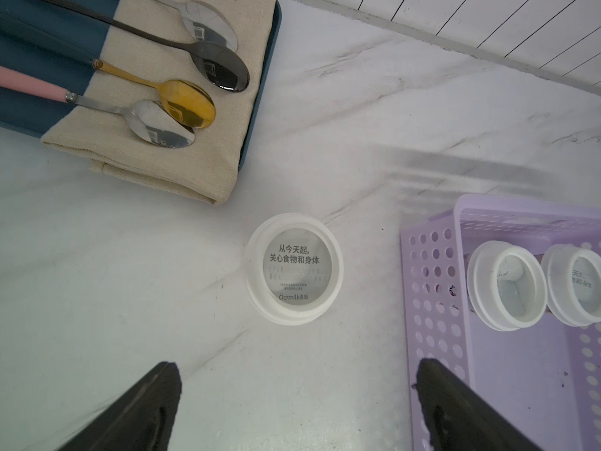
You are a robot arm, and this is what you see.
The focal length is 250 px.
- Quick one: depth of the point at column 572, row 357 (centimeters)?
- approx. 33.5 cm
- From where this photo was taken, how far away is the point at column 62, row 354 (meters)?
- approx. 0.182 m
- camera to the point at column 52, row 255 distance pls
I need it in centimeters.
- approx. 18.9 cm
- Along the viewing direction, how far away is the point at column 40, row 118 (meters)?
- approx. 0.197 m
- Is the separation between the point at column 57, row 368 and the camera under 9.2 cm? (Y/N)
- N
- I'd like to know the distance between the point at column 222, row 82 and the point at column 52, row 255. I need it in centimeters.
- approx. 19.6 cm
